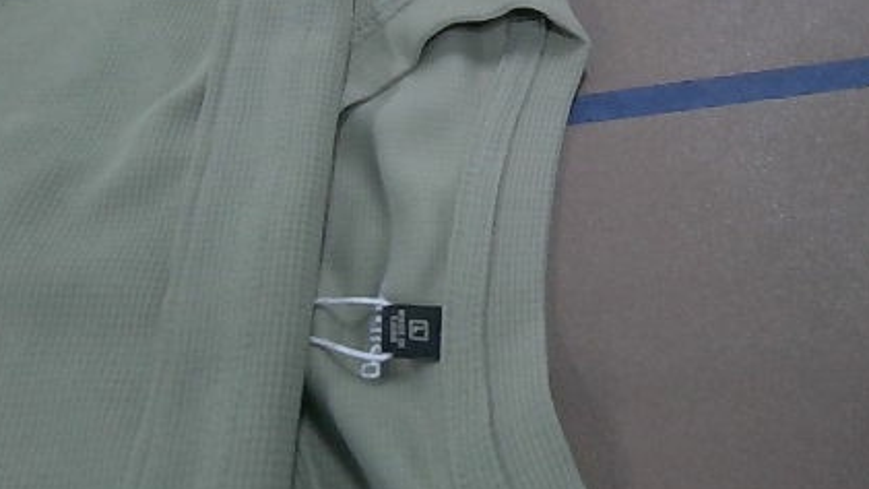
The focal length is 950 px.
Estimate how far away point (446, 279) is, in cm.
24.5
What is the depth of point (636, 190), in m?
0.26
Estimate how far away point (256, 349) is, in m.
0.24
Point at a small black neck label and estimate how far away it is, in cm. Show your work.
Pixel: (411, 327)
Opposite edges: (382, 332), (440, 332)
Span in the image = 440 - 382 = 58 px
Real span ≈ 1.4 cm
Distance from the camera = focal length * real span / span in the image = 950 * 1.4 / 58 = 22.9 cm
